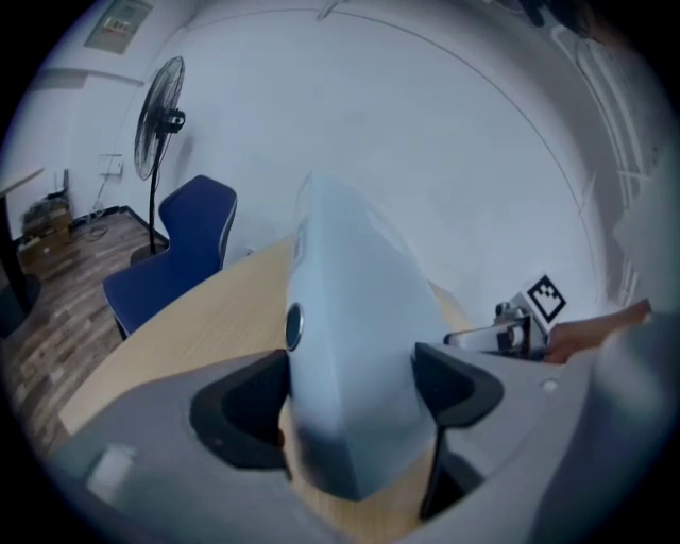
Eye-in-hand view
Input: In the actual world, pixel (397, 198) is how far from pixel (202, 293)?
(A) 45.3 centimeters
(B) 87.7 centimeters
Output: (B) 87.7 centimeters
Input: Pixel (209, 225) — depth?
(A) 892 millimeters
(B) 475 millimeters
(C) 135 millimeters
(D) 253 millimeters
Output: (B) 475 millimeters
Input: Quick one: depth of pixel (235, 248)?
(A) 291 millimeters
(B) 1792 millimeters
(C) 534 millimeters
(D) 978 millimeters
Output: (D) 978 millimeters
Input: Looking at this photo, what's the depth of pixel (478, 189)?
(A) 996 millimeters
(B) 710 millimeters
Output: (B) 710 millimeters
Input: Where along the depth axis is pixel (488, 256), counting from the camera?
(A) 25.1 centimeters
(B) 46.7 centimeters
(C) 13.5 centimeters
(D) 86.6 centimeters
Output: (D) 86.6 centimeters
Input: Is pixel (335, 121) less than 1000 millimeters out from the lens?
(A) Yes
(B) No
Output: (A) Yes
